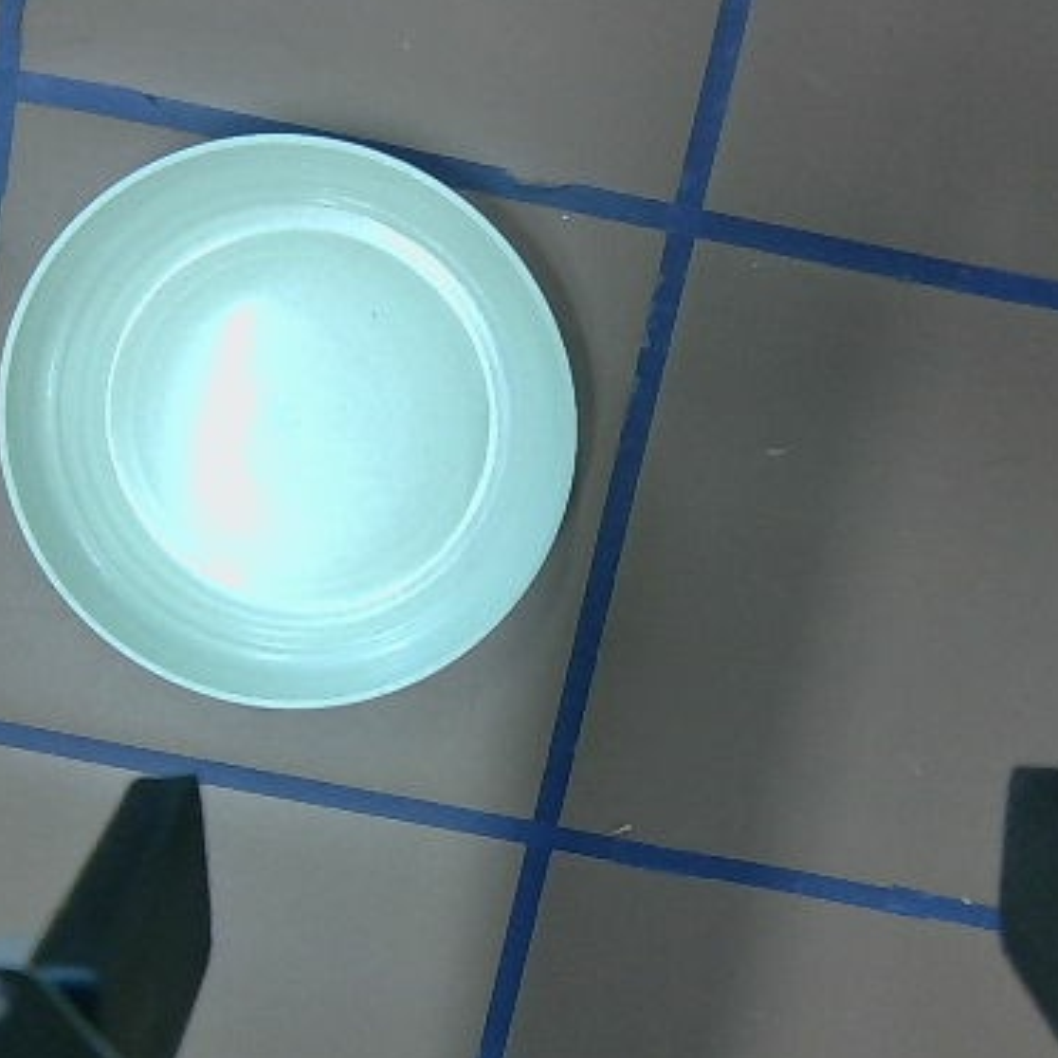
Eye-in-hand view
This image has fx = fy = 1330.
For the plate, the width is 19.6 cm.
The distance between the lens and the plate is 46.8 cm.
